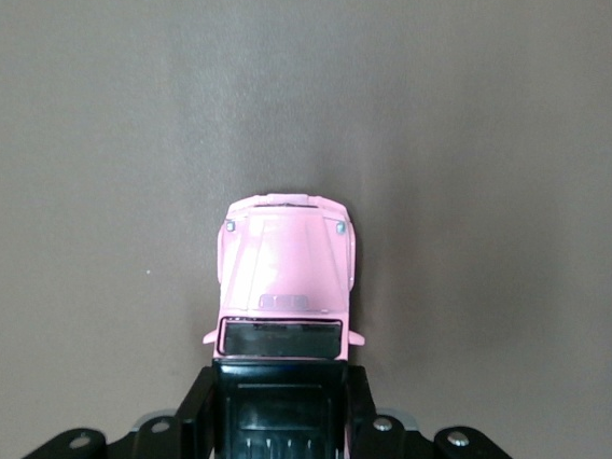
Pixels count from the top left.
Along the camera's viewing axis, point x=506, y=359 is 0.173 meters out.
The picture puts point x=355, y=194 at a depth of 0.167 meters.
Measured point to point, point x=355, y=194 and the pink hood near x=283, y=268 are 0.048 meters apart.
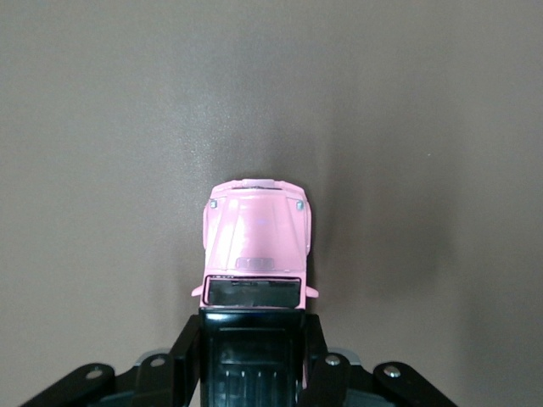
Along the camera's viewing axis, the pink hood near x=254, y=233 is 0.135 meters out.
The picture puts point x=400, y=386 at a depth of 0.099 meters.
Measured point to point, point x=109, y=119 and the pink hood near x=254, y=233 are 0.098 meters apart.
